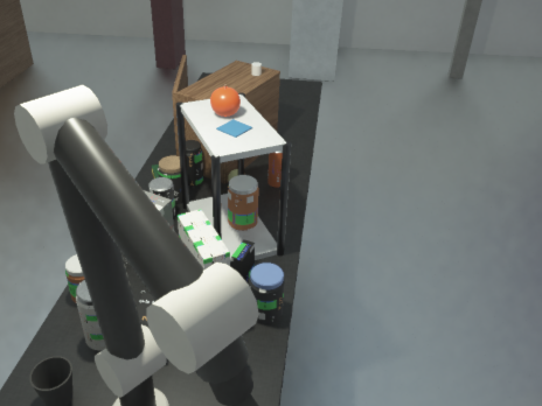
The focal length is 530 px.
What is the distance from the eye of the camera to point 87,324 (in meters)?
1.085

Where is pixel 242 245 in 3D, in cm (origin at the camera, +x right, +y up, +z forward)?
(-7.0, -10.3, 128.8)

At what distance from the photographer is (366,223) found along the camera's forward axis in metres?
2.549

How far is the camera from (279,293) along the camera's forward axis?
3.834ft

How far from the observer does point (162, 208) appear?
121.4 centimetres

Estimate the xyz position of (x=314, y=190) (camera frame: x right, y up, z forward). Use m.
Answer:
(0.226, 0.064, 2.757)

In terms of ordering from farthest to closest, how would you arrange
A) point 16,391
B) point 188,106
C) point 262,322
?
point 188,106 → point 262,322 → point 16,391

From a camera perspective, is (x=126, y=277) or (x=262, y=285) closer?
(x=126, y=277)

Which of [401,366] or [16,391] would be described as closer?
[16,391]

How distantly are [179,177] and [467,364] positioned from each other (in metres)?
1.218

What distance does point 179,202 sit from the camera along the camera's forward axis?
1567 millimetres

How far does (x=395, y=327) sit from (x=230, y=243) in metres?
0.925

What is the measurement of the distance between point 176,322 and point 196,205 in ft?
3.398

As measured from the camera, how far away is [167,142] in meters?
1.865

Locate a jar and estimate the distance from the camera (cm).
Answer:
[268, 291], 115.1 cm

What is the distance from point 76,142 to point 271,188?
3.407 feet

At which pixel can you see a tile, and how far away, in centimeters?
(234,128), 125.2 centimeters

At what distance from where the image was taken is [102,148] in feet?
2.137

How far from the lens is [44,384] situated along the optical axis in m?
1.032
